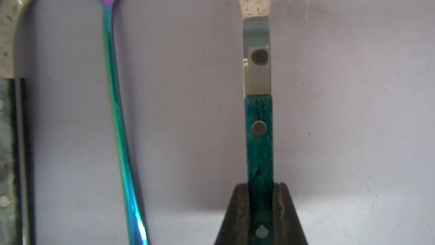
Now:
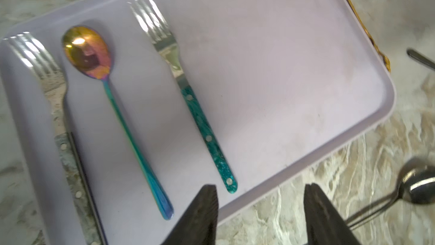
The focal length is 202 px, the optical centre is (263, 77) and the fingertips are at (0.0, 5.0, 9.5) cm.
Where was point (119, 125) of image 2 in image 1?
[109, 101]
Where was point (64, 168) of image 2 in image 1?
out of view
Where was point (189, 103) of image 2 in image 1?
[252, 137]
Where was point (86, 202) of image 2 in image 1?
[15, 218]
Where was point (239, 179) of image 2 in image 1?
out of view
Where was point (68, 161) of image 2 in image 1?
[1, 135]
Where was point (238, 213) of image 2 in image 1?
out of view
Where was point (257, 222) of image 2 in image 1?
out of view
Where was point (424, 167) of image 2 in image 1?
out of view
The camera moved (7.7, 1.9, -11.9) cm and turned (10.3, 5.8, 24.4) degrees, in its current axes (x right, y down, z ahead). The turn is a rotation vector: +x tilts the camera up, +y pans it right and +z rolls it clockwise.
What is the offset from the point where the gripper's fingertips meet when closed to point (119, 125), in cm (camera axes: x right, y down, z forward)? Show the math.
Same point in image 1: (109, 101)
Lens distortion: small
Without the rotation = (109, 101) rotated by (-10.3, -5.8, -24.4) degrees = (98, 220)
Disparity in y = 220 - 125 = 95 px
Pixels from centre = 220 - 77 = 143 px
Depth = (focal length × move down - pixels from centre × move ahead) / disparity = (202 × 1.9 - 143 × (-11.9)) / 95 = (383.8 - (-1701.7)) / 95 = 2085.5 / 95 = 22.0 cm
Right of the camera ≈ -15.8 cm
Down from the camera ≈ 4.9 cm
Offset = (right, down, depth) - fingertips = (-15.8, 4.9, 22.0) - (0.0, 5.0, 9.5) = (-15.8, -0.1, 12.5) cm
Between the fingers? no
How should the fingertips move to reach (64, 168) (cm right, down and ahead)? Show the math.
Same point in image 1: out of view, so can't triangulate
Depth ≈ 19.4 cm
Right of the camera ≈ -19.3 cm
Down from the camera ≈ 8.2 cm
Offset = (right, down, depth) - fingertips = (-19.3, 8.2, 19.4) - (0.0, 5.0, 9.5) = (-19.3, 3.2, 9.9) cm
Between the fingers? no
